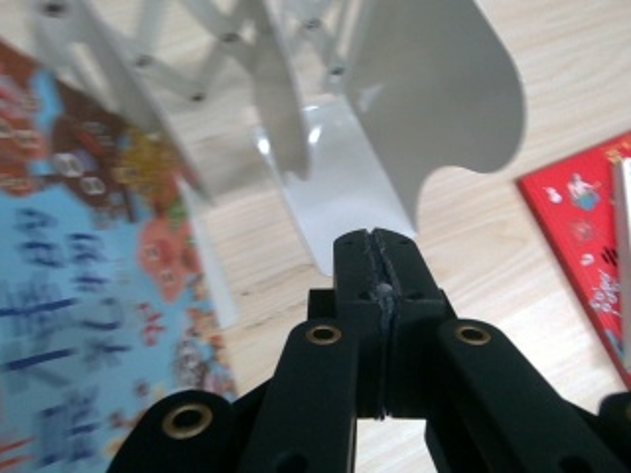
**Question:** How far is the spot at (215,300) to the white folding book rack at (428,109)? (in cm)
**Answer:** 19.3

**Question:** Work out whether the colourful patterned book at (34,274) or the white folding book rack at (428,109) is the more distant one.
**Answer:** white folding book rack

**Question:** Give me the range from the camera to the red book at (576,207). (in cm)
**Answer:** 35.2

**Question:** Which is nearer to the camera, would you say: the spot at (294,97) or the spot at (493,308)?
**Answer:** spot at (294,97)

